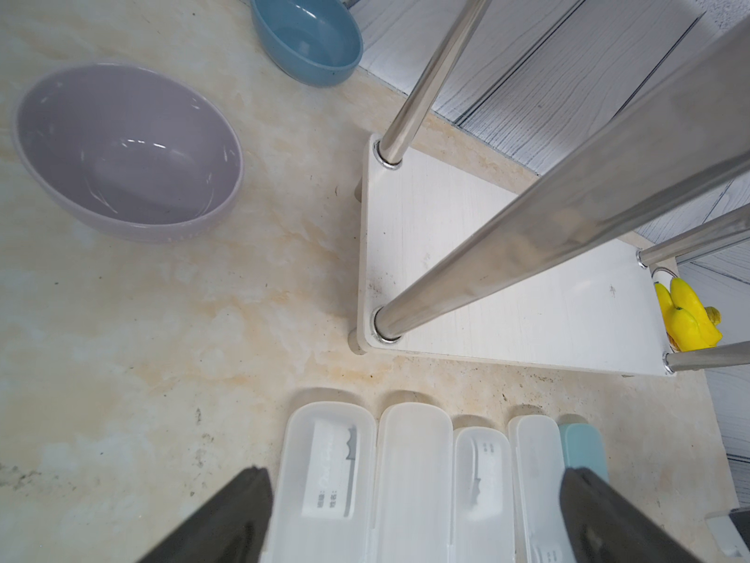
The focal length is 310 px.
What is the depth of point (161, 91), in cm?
22.2
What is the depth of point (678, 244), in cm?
47.2
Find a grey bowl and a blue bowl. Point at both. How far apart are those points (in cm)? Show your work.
Grey bowl: at (128, 147), depth ≈ 23.1 cm
Blue bowl: at (309, 34), depth ≈ 36.6 cm
Difference in the image plane ≈ 20.5 cm
Depth difference = 36.6 - 23.1 = 13.5 cm
Straight-line distance = √(difference in the image plane² + depth difference²) = √(20.5² + 13.5²) = 24.5 cm
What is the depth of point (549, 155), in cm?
55.3
